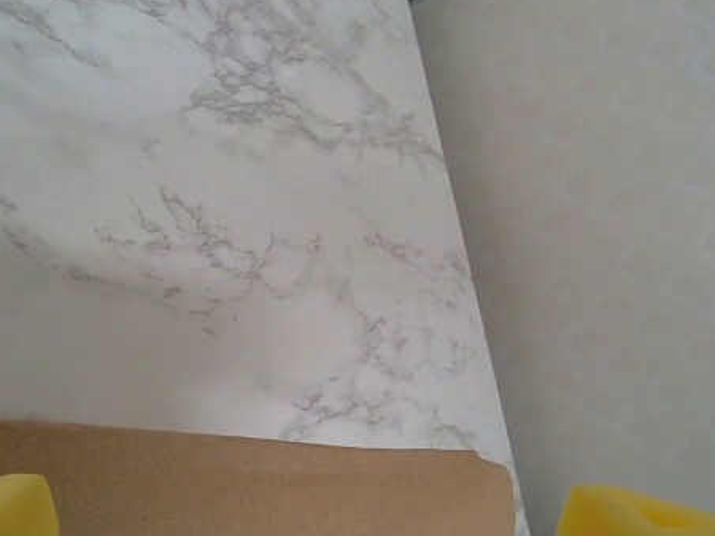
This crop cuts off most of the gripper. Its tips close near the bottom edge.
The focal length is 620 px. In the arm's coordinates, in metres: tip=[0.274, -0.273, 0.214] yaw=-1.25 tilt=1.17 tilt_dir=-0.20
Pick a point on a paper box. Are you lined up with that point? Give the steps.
Paper box: pixel (194, 530)
Where the gripper would land if lowered straight down: (146, 525)
Offset right in the picture ≈ 0.011 m
Offset up in the picture ≈ -0.001 m
Picture right, in the arm's axes = (cos(yaw), sin(yaw)) = (cos(-1.25), sin(-1.25)) = (0.315, -0.949)
Picture up, in the arm's axes = (-sin(yaw), cos(yaw)) = (0.949, 0.315)
Move = offset right × picture right + offset up × picture up = 0.011 × (0.315, -0.949) + (-0.001) × (0.949, 0.315) = (0.003, -0.011) m
New position = tip + move = (0.274, -0.273) + (0.003, -0.011) = (0.277, -0.284) m
Distance to move = √(0.003² + (-0.011)²) = 0.011 m
Lined up (within 0.02 m)? 0.011 < 0.02, so yes
